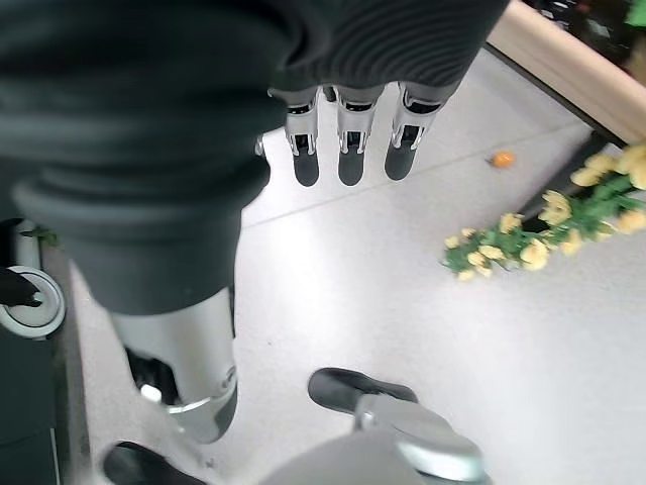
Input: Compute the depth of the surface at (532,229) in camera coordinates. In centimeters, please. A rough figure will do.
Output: 47
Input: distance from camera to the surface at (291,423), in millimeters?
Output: 594
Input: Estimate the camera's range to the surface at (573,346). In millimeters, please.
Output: 567
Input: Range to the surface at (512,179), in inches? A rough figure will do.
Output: 25
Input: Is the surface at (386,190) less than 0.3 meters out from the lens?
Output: nope
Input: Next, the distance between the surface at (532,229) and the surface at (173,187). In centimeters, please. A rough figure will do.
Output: 55
